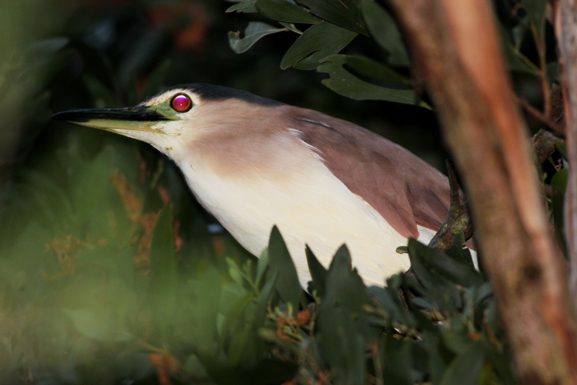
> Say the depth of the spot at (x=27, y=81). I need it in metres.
Roughly 0.717 metres
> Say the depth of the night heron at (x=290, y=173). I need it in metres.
Roughly 0.660 metres
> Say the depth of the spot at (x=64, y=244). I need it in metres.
Roughly 0.606 metres
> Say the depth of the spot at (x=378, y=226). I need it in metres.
Roughly 0.670 metres
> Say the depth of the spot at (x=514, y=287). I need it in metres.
Roughly 0.392 metres
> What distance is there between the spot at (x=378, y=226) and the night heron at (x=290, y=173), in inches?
Roughly 3.1 inches
